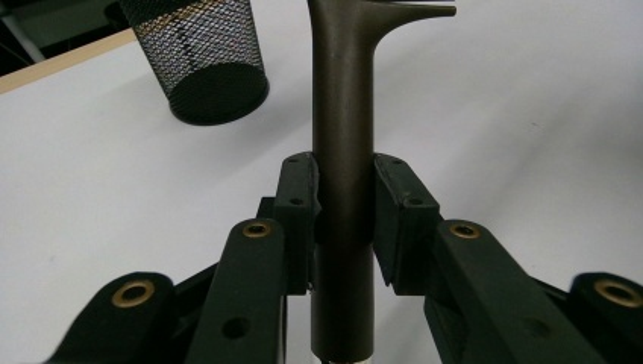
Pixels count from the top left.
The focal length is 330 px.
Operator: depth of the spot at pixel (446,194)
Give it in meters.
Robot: 0.194
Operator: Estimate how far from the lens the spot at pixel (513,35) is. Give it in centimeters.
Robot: 31.3
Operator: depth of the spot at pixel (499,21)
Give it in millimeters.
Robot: 333
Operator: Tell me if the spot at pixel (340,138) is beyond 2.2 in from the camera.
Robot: yes
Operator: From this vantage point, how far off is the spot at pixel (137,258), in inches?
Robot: 7.1
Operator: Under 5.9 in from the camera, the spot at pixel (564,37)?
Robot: no
